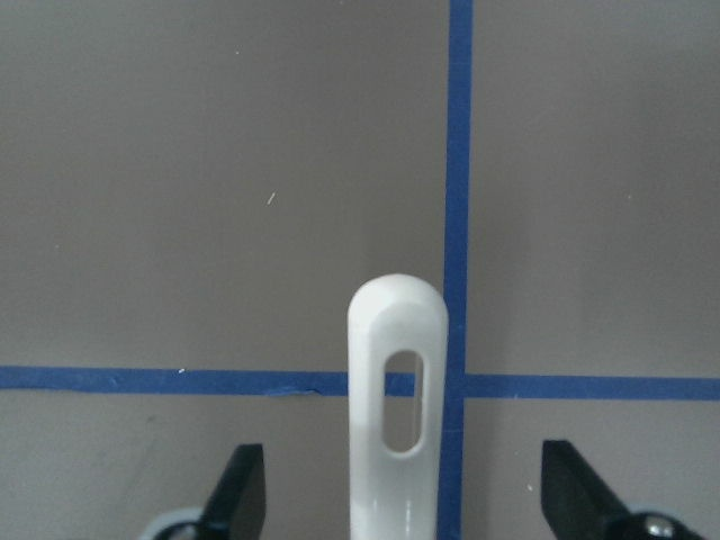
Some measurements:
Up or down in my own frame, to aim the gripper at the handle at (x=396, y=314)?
up
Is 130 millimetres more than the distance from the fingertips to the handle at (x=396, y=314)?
yes
